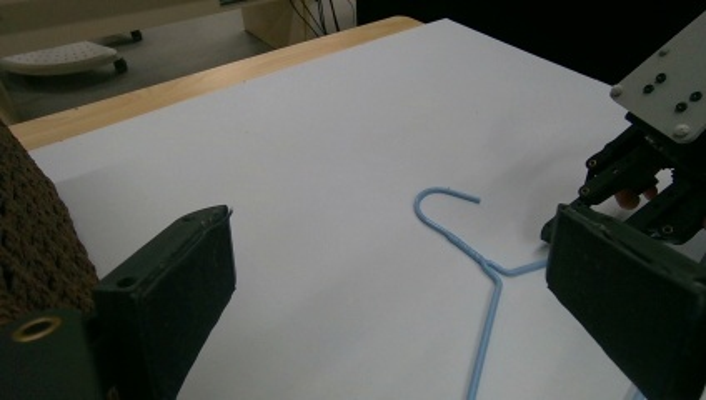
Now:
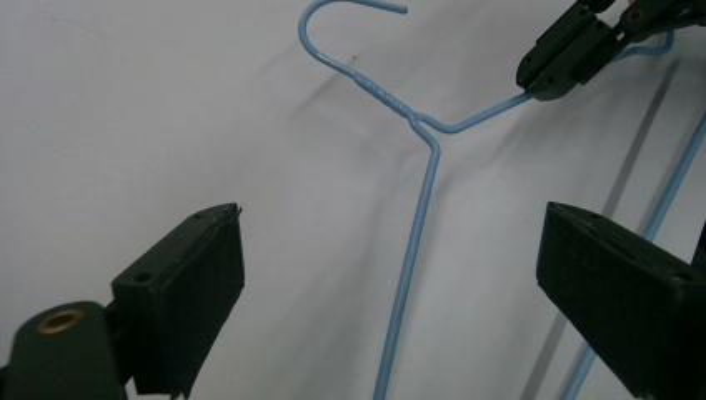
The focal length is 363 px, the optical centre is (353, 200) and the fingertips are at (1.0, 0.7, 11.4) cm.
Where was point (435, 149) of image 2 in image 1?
[498, 283]
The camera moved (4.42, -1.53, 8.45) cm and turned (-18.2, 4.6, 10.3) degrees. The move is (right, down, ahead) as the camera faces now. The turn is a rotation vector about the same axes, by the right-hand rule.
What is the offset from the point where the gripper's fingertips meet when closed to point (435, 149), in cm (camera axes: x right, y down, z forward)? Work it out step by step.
Match in image 1: (498, 283)
Lens distortion: small
Without the rotation = (498, 283) rotated by (18.2, -4.6, -10.3) degrees = (466, 142)
Parallax in x = 466 - 435 = 31 px
Pixels from centre = 466 - 353 = 113 px
Depth = (focal length · move right - pixels from centre · move ahead) / parallax = (363 · 4.42 - 113 · 8.45) / 31 = (1604.46 - 954.85) / 31 = 649.61 / 31 = 21.0 cm
Right of the camera = (x - centre x) · depth / focal length = (435 - 353) · 21.0 / 363 = 4.7 cm
Down from the camera = (y - centre y) · depth / focal length = (149 - 200) · 21.0 / 363 = -3.0 cm
From the fingertips = (right, down, depth) - fingertips = (4.7, -3.0, 21.0) - (1.0, 0.7, 11.4) = (3.7, -3.7, 9.6) cm
Between the fingers? no
